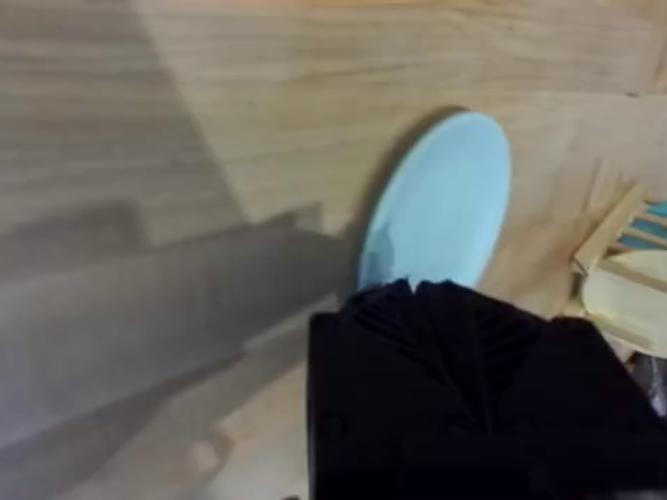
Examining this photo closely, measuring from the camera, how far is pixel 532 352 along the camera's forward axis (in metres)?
0.154

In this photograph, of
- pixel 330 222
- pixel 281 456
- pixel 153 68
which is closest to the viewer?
pixel 153 68

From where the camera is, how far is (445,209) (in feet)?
0.788

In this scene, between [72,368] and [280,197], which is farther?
[280,197]

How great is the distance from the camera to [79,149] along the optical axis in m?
0.112

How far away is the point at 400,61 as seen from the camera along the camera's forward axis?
18.5cm

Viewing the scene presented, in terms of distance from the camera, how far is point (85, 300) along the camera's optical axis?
12.6cm

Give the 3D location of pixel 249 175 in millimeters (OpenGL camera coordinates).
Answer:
(-25, 22, -151)

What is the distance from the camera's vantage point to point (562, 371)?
14.6 cm

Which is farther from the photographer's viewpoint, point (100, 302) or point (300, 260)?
point (300, 260)

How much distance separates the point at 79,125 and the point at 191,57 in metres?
0.033

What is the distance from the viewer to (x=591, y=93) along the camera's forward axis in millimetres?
330

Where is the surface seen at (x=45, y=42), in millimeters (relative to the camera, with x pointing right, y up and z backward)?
(-59, 43, -100)

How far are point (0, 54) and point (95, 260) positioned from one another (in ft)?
0.165

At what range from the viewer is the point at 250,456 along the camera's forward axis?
0.672ft

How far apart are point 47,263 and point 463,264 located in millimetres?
206

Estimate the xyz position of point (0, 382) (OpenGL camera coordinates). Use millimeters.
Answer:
(-80, -32, -117)

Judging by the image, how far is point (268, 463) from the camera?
0.714ft

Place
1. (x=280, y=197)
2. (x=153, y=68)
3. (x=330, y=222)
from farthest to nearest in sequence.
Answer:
(x=330, y=222) > (x=280, y=197) > (x=153, y=68)

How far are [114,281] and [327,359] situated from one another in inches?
2.48

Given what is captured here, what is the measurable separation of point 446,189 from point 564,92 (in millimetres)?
122

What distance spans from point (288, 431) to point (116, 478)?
0.081 meters

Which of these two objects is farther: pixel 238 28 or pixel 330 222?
pixel 330 222
